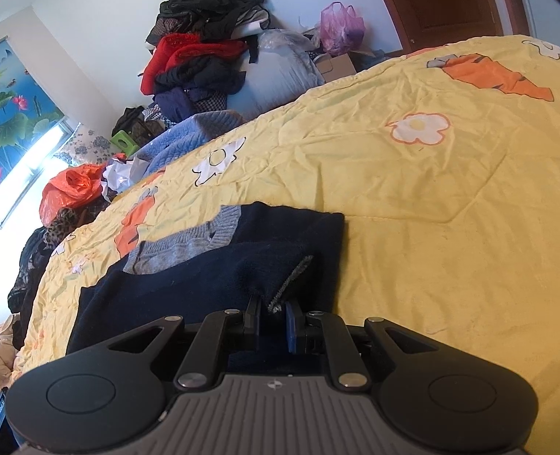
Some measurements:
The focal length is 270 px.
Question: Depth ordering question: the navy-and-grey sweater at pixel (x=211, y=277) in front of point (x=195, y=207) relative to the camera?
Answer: yes

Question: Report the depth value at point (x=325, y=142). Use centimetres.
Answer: 28.1cm

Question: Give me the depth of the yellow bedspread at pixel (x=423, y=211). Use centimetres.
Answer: 17.2cm

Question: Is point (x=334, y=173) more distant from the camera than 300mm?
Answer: no

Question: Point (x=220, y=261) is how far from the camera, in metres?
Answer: 0.202m

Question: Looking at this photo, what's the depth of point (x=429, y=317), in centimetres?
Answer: 12.9cm

